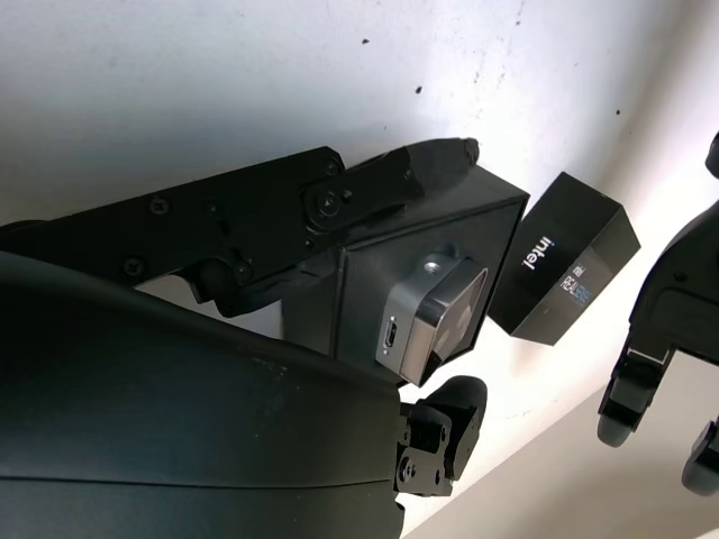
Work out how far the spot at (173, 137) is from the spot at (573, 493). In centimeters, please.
95.7

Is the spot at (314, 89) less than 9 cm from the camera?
No.

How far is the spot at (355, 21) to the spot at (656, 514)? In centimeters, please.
104.4

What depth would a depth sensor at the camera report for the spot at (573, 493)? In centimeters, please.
83.2

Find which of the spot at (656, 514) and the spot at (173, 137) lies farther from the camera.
spot at (656, 514)

